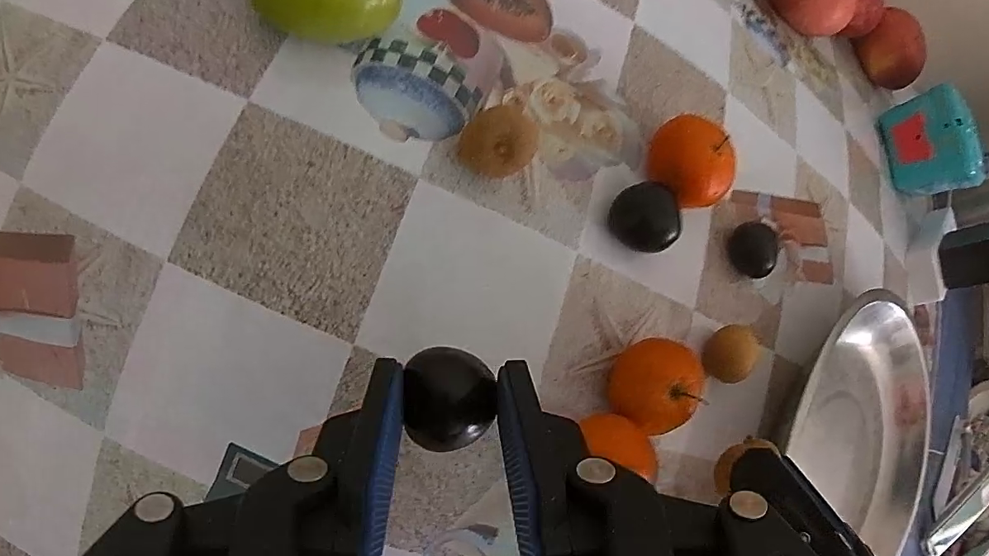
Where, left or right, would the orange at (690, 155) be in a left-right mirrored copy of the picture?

left

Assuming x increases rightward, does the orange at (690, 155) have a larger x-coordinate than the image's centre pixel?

yes

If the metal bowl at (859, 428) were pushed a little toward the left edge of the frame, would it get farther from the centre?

no

